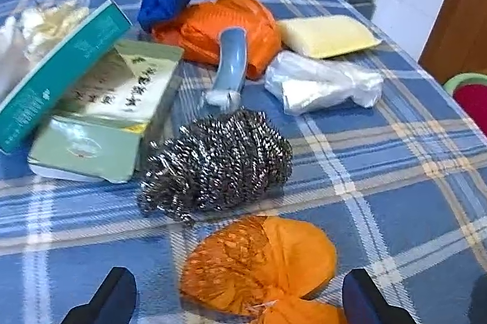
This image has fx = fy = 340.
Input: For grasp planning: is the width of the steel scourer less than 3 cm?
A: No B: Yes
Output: A: No
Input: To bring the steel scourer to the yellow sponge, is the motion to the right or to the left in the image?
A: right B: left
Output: A: right
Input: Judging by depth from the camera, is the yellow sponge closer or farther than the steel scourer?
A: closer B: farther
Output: B: farther
